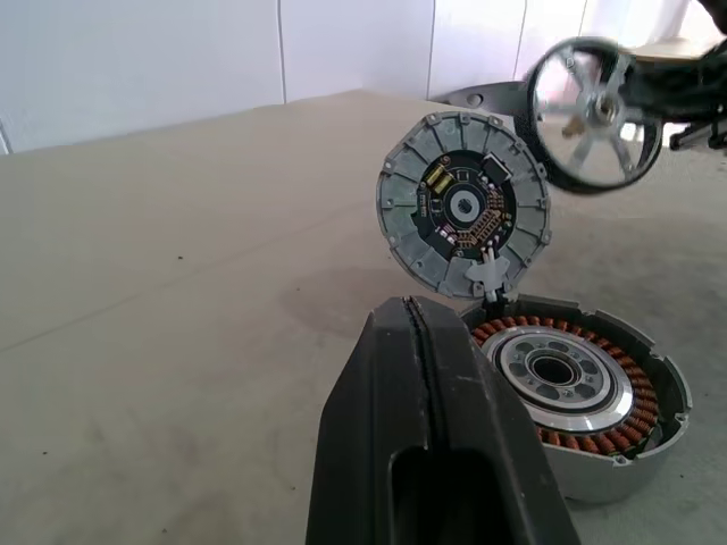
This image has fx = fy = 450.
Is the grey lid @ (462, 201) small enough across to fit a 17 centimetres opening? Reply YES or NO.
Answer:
YES
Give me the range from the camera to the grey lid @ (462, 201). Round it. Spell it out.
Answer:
Twenty-one centimetres
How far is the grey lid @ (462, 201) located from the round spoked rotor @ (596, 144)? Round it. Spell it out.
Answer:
Nine centimetres
